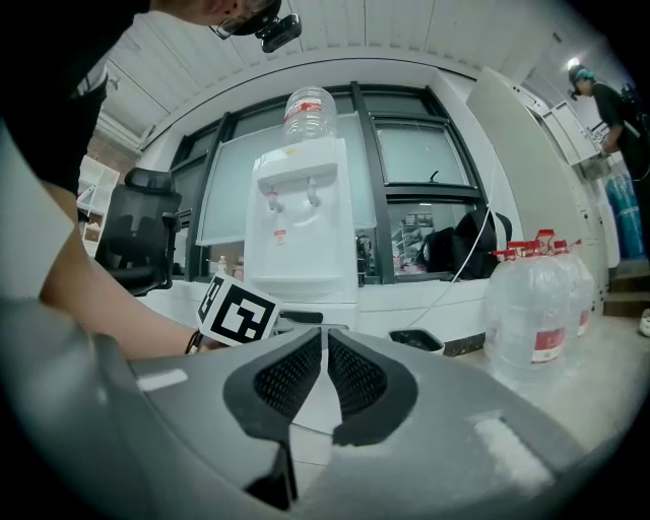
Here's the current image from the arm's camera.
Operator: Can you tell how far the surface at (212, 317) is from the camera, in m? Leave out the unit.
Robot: 0.119
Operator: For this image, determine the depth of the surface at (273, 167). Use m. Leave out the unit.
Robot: 0.398
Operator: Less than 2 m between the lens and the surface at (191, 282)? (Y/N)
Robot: Y
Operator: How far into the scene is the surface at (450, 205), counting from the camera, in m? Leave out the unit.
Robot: 1.065
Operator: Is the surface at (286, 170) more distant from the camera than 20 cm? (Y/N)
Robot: Y
